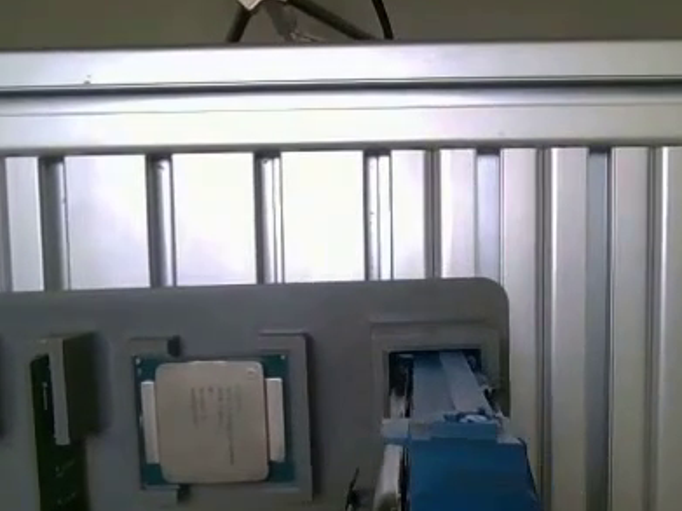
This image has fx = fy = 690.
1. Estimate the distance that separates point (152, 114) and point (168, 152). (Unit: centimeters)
~1.5 centimeters
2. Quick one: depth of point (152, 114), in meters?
~0.255 meters
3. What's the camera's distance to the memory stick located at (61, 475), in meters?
~0.235 meters
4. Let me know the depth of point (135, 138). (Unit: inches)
~10.1 inches
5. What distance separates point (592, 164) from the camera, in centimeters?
~24.5 centimeters
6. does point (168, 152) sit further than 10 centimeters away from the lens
yes
